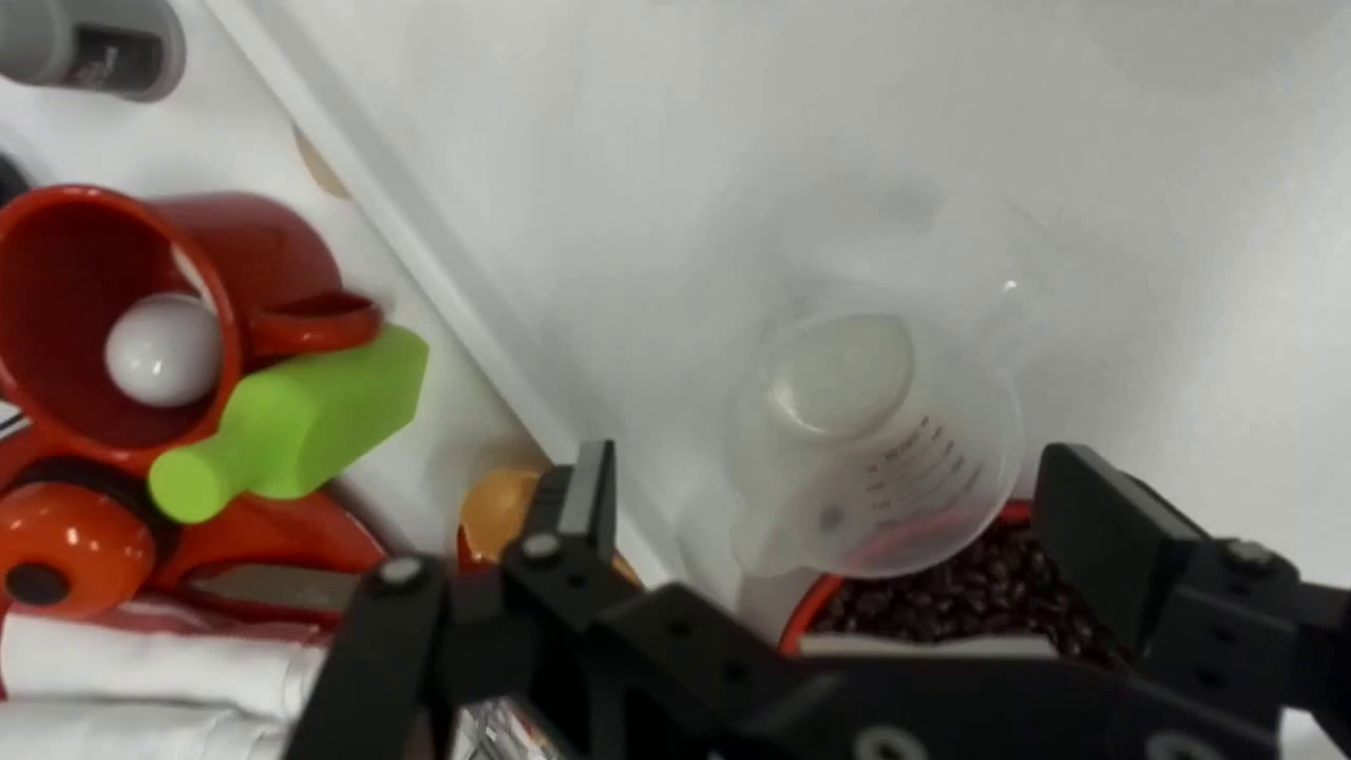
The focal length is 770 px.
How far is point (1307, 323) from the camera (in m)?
0.28
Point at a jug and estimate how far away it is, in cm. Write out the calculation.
Position in the image: (949, 464)
Endpoints: (726, 444), (1024, 444)
Size in the image = 1024 - 726 = 298 px
True size: about 11.2 cm
Depth = focal length * true size / size in the image = 770 * 11.2 / 298 = 28.9 cm
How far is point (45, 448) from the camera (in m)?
0.31
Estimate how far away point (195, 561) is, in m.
0.33
